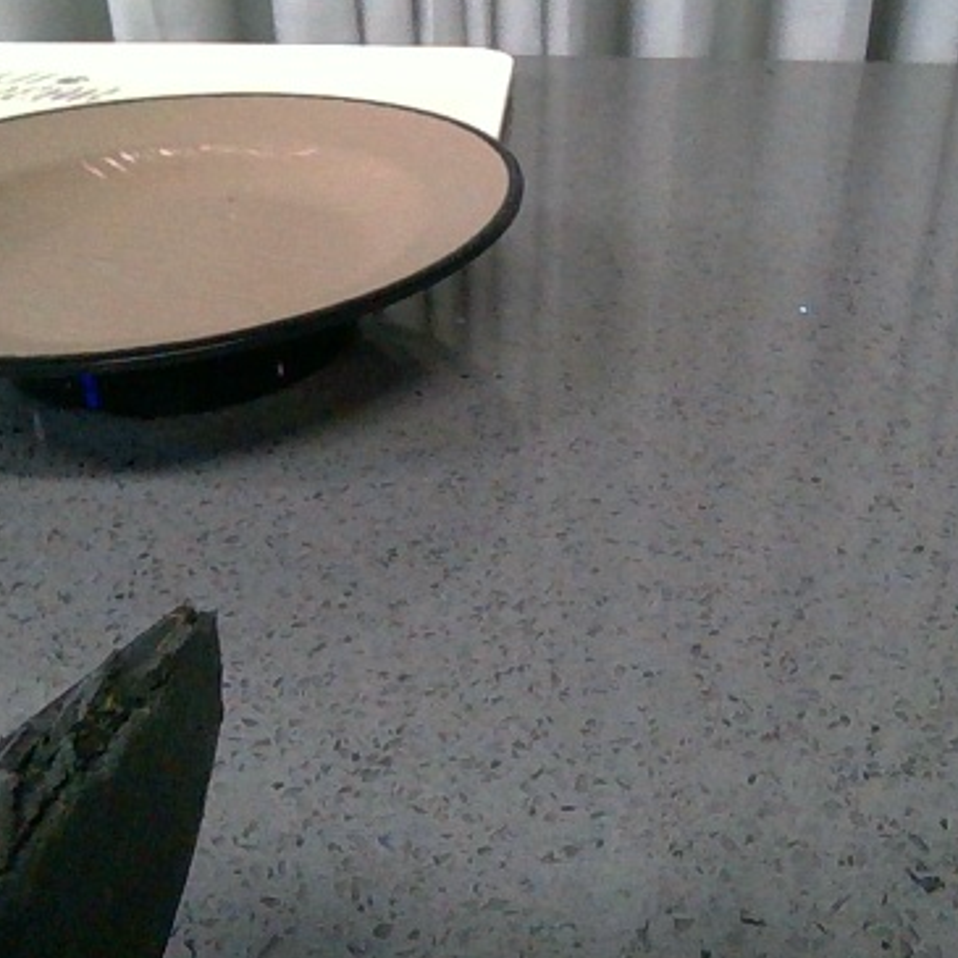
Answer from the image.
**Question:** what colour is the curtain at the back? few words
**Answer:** Pale grey

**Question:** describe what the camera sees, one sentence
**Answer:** A shallow round dish with a dark rim sits on a speckled grey countertop in front of a white panel and a pale curtain, with a dark, rough-edged gripper finger at the lower left.

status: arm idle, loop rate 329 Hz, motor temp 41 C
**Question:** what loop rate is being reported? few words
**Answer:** 329 Hz

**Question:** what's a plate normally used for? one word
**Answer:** Eating

**Question:** What's the approach-axis offset to the plate near (127,224) from the fingertips? A rough figure will do. Tell me briefly.
**Answer:** 29 cm.

